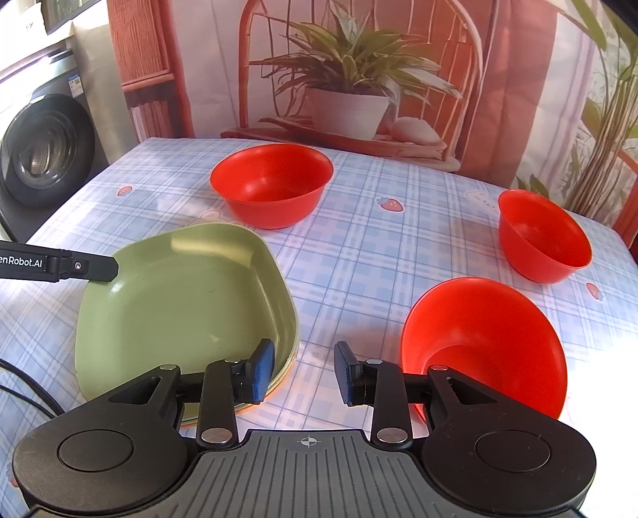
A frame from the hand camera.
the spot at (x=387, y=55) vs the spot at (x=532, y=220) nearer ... spot at (x=532, y=220)
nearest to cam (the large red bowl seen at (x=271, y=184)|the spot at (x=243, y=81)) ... large red bowl seen at (x=271, y=184)
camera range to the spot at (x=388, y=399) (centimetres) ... 7
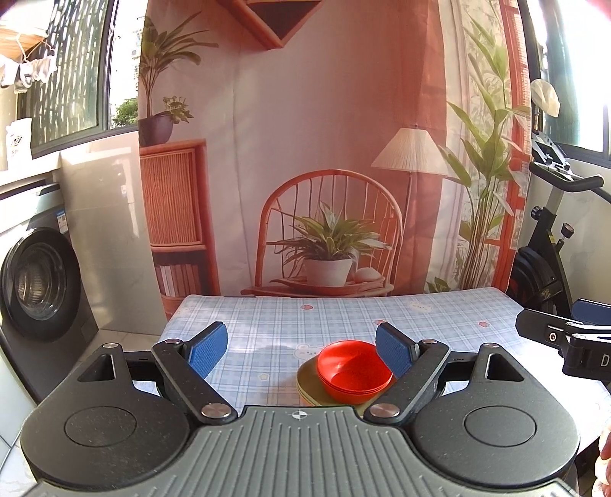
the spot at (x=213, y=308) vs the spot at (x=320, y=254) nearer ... spot at (x=213, y=308)
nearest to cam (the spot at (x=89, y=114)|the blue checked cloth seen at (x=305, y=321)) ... blue checked cloth seen at (x=305, y=321)
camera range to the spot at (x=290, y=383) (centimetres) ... 47
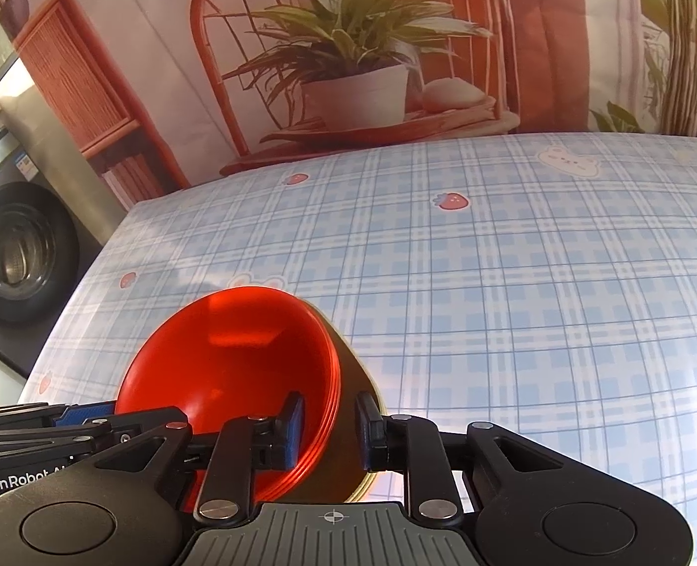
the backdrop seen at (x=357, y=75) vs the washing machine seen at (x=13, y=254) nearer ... backdrop
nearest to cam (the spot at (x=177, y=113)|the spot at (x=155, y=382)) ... spot at (x=155, y=382)
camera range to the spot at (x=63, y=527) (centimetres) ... 4
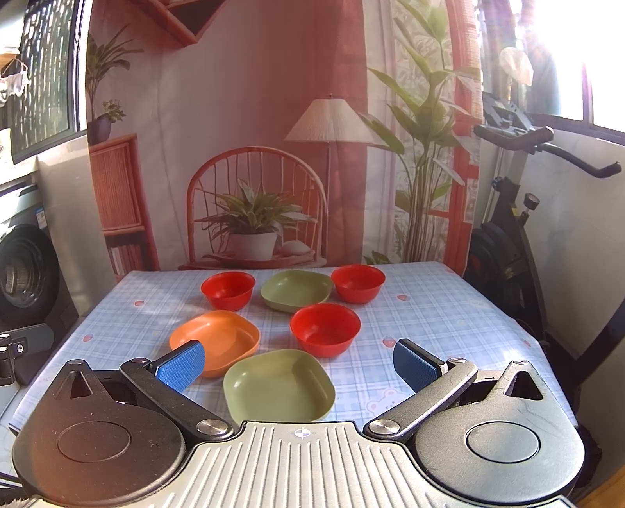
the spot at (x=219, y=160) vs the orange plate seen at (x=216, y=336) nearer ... orange plate seen at (x=216, y=336)
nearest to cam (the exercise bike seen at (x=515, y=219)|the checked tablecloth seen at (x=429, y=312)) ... checked tablecloth
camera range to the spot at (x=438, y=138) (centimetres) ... 73
